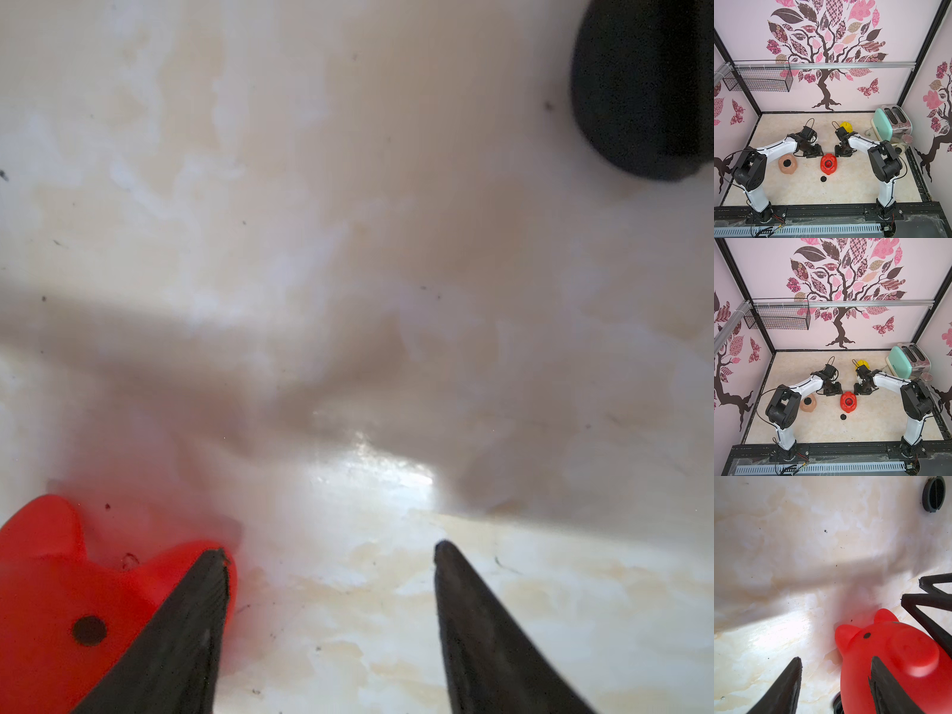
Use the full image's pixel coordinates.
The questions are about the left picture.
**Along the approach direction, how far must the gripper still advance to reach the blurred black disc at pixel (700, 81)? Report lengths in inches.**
I'd say 0.6 in.

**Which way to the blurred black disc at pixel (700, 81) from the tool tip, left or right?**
Pretty sure it's right.

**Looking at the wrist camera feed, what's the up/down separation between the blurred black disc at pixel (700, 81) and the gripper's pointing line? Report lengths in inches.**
3.7 in up relative to the gripper axis.

